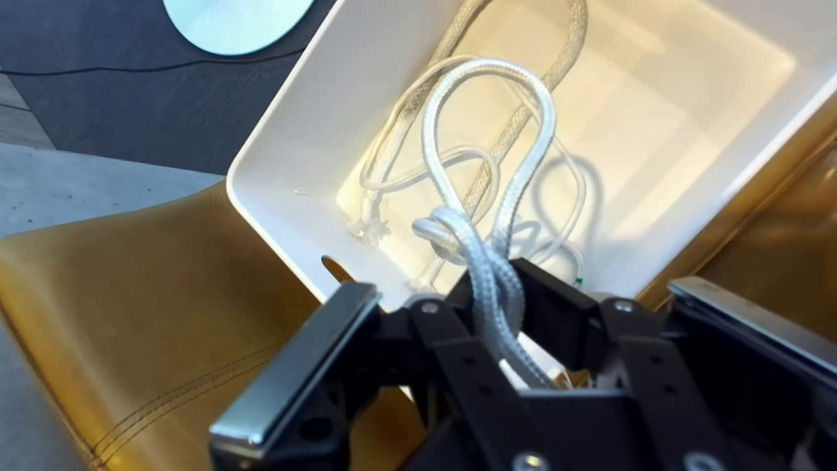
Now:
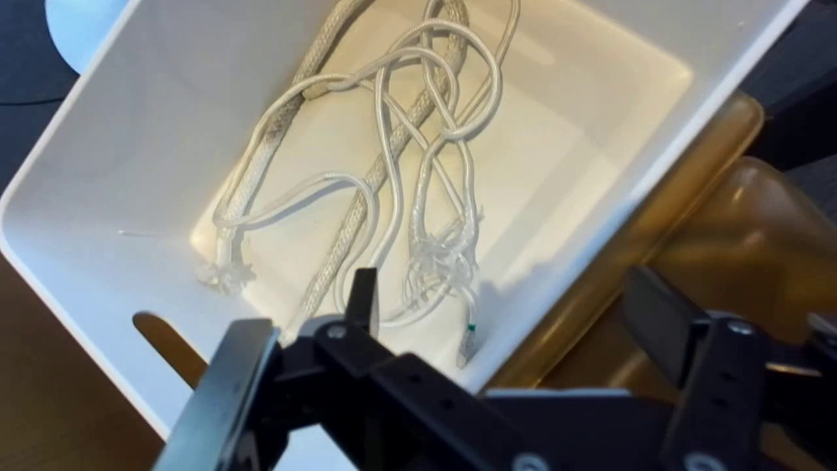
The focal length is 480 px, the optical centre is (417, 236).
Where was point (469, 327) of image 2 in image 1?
[577, 280]
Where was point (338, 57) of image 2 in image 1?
[468, 41]
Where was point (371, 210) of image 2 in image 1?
[494, 180]
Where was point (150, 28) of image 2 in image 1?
[339, 33]
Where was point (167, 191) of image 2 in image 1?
[328, 160]
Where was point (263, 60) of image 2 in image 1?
[408, 50]
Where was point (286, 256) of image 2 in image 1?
[418, 214]
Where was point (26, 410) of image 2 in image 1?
[250, 322]
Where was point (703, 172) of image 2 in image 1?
[799, 152]
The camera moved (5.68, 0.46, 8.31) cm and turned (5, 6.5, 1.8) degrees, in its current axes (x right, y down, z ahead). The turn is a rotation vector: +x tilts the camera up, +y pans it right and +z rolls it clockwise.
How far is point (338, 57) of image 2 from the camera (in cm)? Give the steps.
In image 1: (468, 41)
Lens distortion: small
Without the rotation = (468, 41) rotated by (-5, -6.5, -1.8) degrees = (407, 88)
Disparity in x = 407 - 338 = 69 px
Pixels from centre = 407 - 417 = -10 px
Depth = (focal length * move right - pixels from centre * move ahead) / disparity = (480 * 5.68 - (-10) * 8.31) / 69 = (2726.4 - (-83.1)) / 69 = 2809.5 / 69 = 40.7 cm
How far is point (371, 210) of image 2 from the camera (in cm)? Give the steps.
In image 1: (494, 180)
Lens distortion: small
Without the rotation = (494, 180) rotated by (-5, -6.5, -1.8) degrees = (437, 221)
Disparity in x = 437 - 371 = 66 px
Pixels from centre = 437 - 417 = 20 px
Depth = (focal length * move right - pixels from centre * move ahead) / disparity = (480 * 5.68 - 20 * 8.31) / 66 = (2726.4 - 166.2) / 66 = 2560.2 / 66 = 38.8 cm
